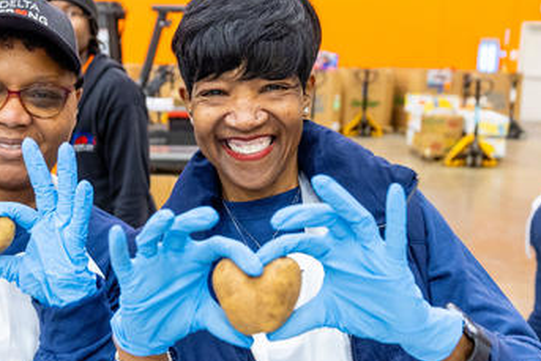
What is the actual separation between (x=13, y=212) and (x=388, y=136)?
33.5 ft

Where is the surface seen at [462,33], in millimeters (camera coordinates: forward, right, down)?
(11494, 3303, -2555)

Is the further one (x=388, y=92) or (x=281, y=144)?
(x=388, y=92)

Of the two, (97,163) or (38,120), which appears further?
(97,163)

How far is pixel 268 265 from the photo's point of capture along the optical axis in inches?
29.9

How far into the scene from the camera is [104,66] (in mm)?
2430

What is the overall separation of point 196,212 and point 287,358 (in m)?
0.35

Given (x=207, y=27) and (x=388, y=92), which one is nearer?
(x=207, y=27)

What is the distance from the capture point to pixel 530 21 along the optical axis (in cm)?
1154

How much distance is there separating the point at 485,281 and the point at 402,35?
10.9 meters

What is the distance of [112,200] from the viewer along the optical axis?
2.45 m

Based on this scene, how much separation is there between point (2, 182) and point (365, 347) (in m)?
0.63

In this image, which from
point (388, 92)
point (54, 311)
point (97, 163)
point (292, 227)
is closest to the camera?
point (292, 227)

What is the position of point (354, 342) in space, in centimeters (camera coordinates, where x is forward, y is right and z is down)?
(95, 12, 24)

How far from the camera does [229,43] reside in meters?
0.91

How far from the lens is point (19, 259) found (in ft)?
2.93

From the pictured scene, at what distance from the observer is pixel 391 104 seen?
36.7 feet

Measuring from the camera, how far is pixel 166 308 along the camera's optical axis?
0.80 m

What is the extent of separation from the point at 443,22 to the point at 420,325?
11.3m

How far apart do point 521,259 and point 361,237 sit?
447 centimetres

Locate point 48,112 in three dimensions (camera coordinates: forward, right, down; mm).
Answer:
(1001, -365, -111)

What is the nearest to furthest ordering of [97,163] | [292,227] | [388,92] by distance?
1. [292,227]
2. [97,163]
3. [388,92]

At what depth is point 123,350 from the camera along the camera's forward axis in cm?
82
